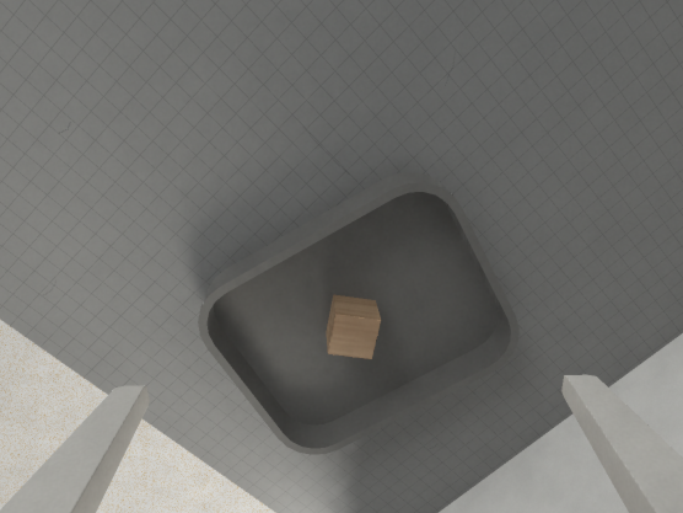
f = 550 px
Prompt: Point (673, 55) — depth? (in inches)
Response: 12.9

Prompt: please estimate depth for point (263, 274)
(in inches)
Response: 14.1

Prompt: Which of point (25, 124) and point (362, 378) is at the front, depth-wise?
Response: point (25, 124)

Prompt: I want the one farther from the camera, point (582, 343) or the cube seen at (353, 326).
Response: point (582, 343)

Prompt: Report the depth value at point (553, 477). (in inches)
Response: 15.5

Prompt: Can you tell how far point (397, 43) is from the camera? (in inches)
Response: 12.4

Prompt: Length of the straight line joining point (263, 274) and the cube seen at (353, 326)? (in inches)
Response: 2.7

